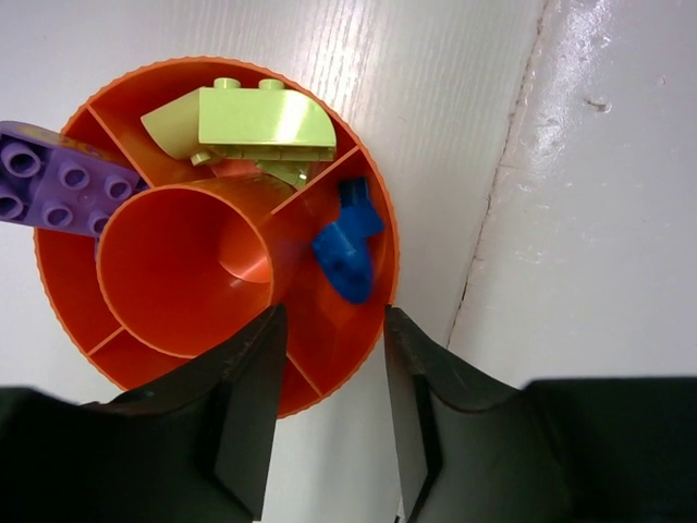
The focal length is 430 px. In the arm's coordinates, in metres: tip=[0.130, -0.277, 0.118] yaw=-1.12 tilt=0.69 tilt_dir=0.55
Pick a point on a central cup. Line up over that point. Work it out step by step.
Central cup: at (197, 256)
Where the gripper would land: (344, 288)
Error right in the image ≈ -0.072 m
Error up in the image ≈ 0.012 m
Image right, in the arm's axes = (cos(yaw), sin(yaw)) = (cos(-1.12), sin(-1.12)) = (0.436, -0.900)
Image up, in the arm's axes = (-sin(yaw), cos(yaw)) = (0.900, 0.436)
Move = error right * image right + error up * image up = -0.072 * (0.436, -0.900) + 0.012 * (0.900, 0.436) = (-0.021, 0.070) m
Goal = tip + move = (0.130, -0.277) + (-0.021, 0.070) = (0.109, -0.207) m
Length of the move = sqrt((-0.021)^2 + 0.070^2) = 0.073 m
Lined up before the move (within 0.02 m)? 0.073 >= 0.02, so no
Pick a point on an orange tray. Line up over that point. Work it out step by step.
Orange tray: at (332, 332)
Where the gripper would land: (344, 288)
Error right in the image ≈ -0.007 m
Error up in the image ≈ -0.023 m
Image right, in the arm's axes = (cos(yaw), sin(yaw)) = (cos(-1.12), sin(-1.12)) = (0.436, -0.900)
Image up, in the arm's axes = (-sin(yaw), cos(yaw)) = (0.900, 0.436)
Move = error right * image right + error up * image up = -0.007 * (0.436, -0.900) + (-0.023) * (0.900, 0.436) = (-0.024, -0.004) m
Goal = tip + move = (0.130, -0.277) + (-0.024, -0.004) = (0.106, -0.281) m
Length of the move = sqrt((-0.024)^2 + (-0.004)^2) = 0.024 m
Lined up before the move (within 0.02 m)? 0.024 >= 0.02, so no
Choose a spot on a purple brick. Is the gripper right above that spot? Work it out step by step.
Purple brick: at (61, 184)
Where the gripper would land: (344, 288)
Error right in the image ≈ -0.093 m
Error up in the image ≈ 0.046 m
Image right, in the arm's axes = (cos(yaw), sin(yaw)) = (cos(-1.12), sin(-1.12)) = (0.436, -0.900)
Image up, in the arm's axes = (-sin(yaw), cos(yaw)) = (0.900, 0.436)
Move = error right * image right + error up * image up = -0.093 * (0.436, -0.900) + 0.046 * (0.900, 0.436) = (0.001, 0.104) m
Goal = tip + move = (0.130, -0.277) + (0.001, 0.104) = (0.131, -0.173) m
Length of the move = sqrt(0.001^2 + 0.104^2) = 0.104 m
Lined up (within 0.02 m)? 0.104 >= 0.02, so no
